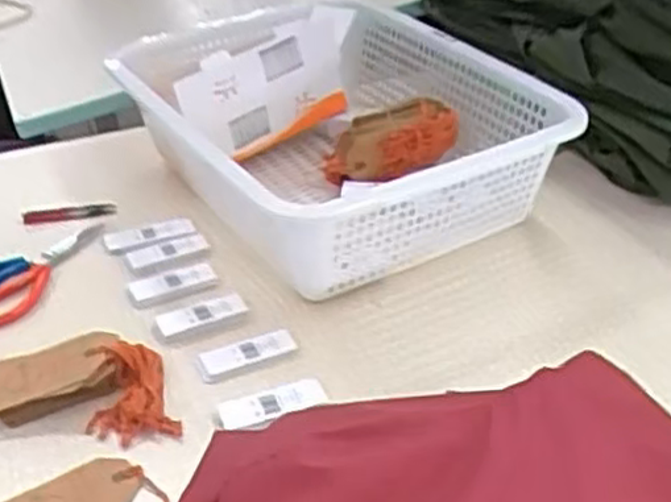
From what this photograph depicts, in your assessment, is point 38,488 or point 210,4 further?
point 210,4

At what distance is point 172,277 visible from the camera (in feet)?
2.85

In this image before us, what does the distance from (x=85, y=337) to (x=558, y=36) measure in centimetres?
61.8

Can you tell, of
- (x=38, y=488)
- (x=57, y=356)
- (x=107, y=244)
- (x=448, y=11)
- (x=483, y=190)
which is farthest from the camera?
(x=448, y=11)

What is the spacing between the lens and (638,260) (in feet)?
2.83

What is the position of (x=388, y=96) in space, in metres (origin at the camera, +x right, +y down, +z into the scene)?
(0.067, -0.196, 1.123)

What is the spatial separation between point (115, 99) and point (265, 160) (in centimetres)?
21.2

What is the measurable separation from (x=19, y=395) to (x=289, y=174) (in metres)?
0.45

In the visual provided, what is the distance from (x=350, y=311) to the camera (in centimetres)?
83.3

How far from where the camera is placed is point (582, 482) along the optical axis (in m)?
0.48

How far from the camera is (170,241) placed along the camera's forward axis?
913 millimetres

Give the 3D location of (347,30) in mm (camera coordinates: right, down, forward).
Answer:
(14, -253, 1017)

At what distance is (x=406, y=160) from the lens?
3.215 feet

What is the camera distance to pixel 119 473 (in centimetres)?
67.6

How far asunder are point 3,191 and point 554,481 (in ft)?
2.50

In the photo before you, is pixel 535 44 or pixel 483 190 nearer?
pixel 483 190

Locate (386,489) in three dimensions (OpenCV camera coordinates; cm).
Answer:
(2.7, 12.3, 45.1)

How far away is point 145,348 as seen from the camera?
77.2cm

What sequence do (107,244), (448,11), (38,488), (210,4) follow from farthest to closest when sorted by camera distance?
(210,4) → (448,11) → (107,244) → (38,488)

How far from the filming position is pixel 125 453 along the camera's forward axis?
69.0 centimetres

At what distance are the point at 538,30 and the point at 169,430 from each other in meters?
0.65

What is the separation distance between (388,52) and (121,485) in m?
0.65

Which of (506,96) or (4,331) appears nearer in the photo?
(4,331)
